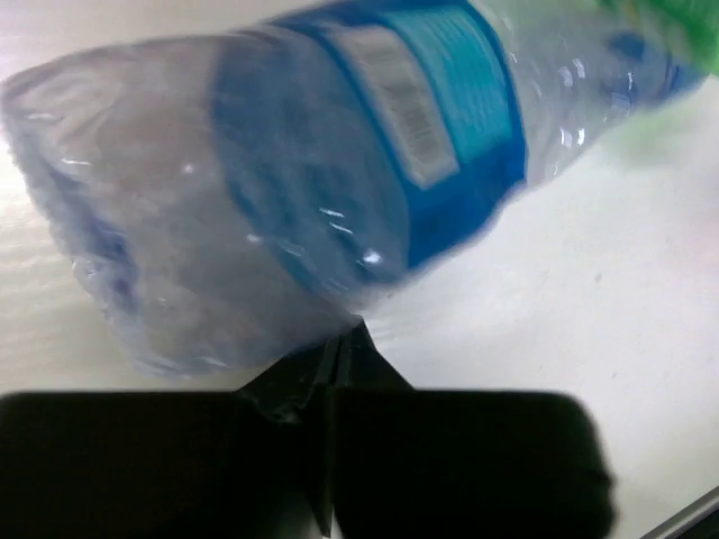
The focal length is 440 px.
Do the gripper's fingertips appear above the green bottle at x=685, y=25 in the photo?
Nope.
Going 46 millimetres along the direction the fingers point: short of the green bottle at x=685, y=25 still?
Yep.
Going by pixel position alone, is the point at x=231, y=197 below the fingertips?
Nope.
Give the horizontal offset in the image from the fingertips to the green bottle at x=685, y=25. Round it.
Right by 0.12 metres.
